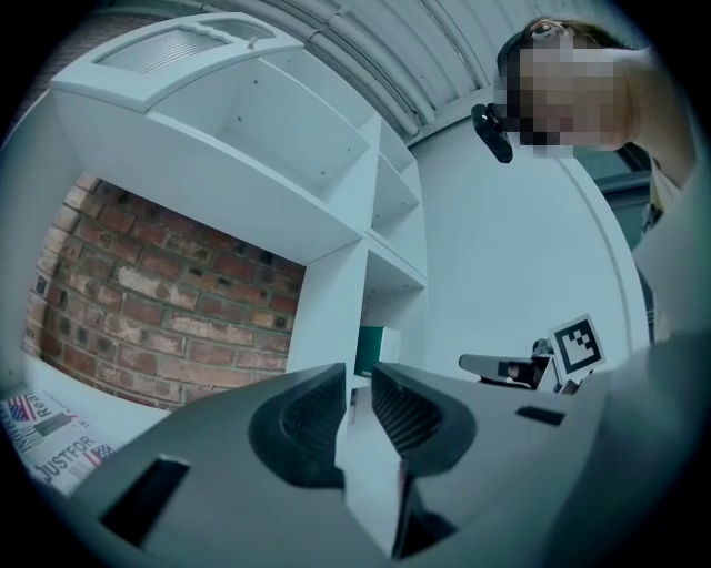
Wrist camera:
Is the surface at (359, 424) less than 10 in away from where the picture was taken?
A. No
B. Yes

A.

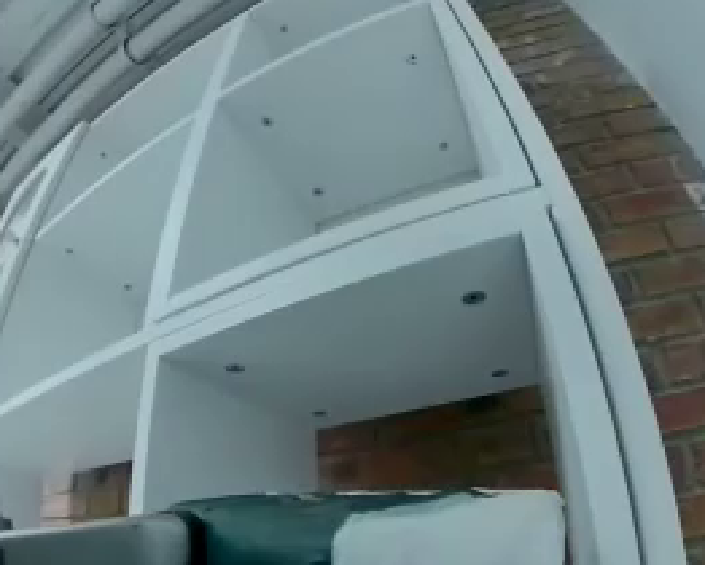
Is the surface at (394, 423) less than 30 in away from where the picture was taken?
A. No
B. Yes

B.

